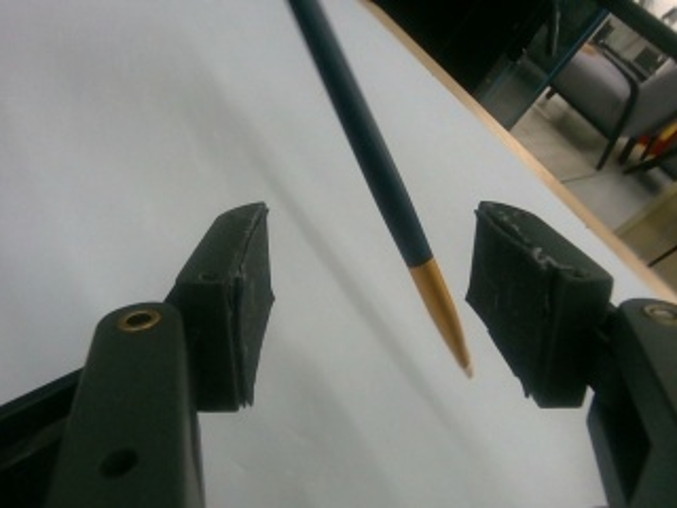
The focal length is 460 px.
Prompt: depth of the spot at (375,62)
[centimeters]
Response: 39.5 centimetres

Prompt: what is distance of the spot at (430,373) to the camera
[centimeters]
Response: 19.2 centimetres

Prompt: Answer this for the image: the spot at (584,161) closer to the camera than the spot at (348,81)?
Response: no

Prompt: ok so the spot at (568,79) and the spot at (369,475), which one is further away from the camera in this shot
Response: the spot at (568,79)

Prompt: the spot at (521,66) further than 70 centimetres from cam
Response: yes

Prompt: What's the spatial distance between the spot at (584,161) and the spot at (375,62) in centimeters?
Response: 304.7 centimetres

